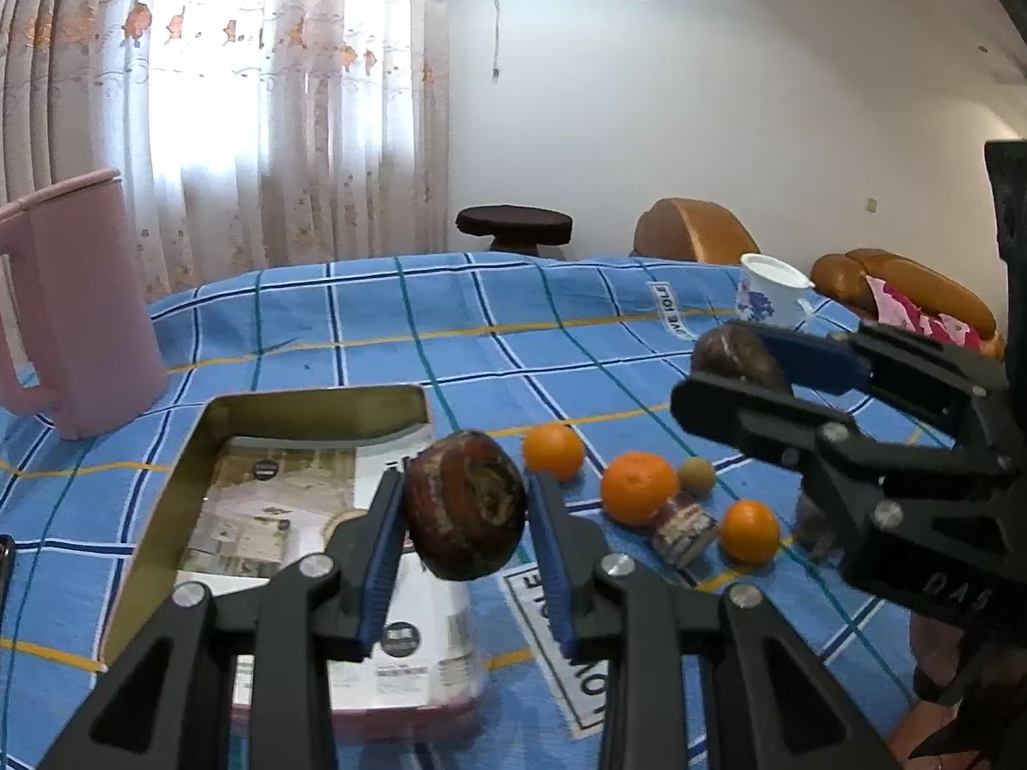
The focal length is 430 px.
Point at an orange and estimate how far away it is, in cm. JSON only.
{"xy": [639, 483], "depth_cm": 21.9}
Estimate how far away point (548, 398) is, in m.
0.34
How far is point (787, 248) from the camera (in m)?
2.10
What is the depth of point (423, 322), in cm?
43.3
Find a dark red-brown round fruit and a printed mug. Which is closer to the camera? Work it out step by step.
Dark red-brown round fruit: pixel (466, 495), depth ≈ 10.5 cm
Printed mug: pixel (769, 294), depth ≈ 41.9 cm
Comparison: 10.5 < 41.9
Closer to the camera: dark red-brown round fruit
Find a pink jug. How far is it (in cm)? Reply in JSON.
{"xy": [108, 354], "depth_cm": 26.8}
